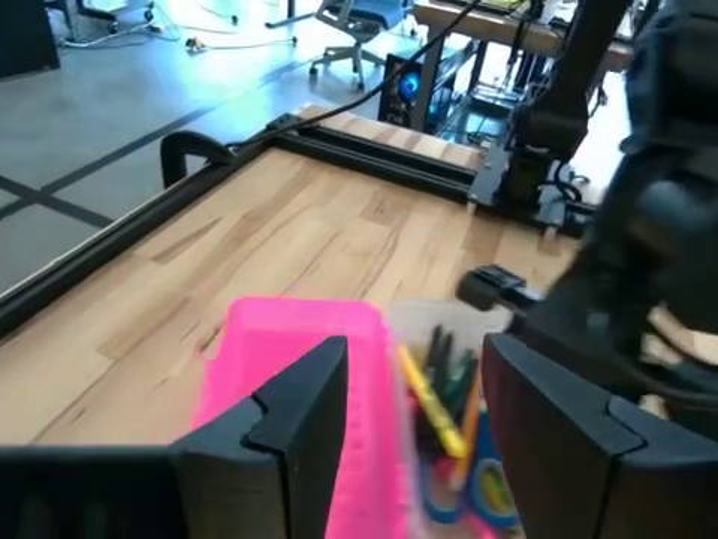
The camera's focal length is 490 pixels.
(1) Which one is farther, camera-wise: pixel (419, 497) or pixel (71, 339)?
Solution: Pixel (71, 339)
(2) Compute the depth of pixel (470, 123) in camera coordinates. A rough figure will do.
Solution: About 2714 millimeters
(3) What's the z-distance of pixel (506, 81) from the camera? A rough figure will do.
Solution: About 3050 millimeters
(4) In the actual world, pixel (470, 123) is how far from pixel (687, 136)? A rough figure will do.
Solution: About 2637 millimeters
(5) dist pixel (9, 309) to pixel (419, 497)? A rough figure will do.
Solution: About 367 millimeters
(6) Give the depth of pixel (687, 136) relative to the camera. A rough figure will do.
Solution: About 232 millimeters
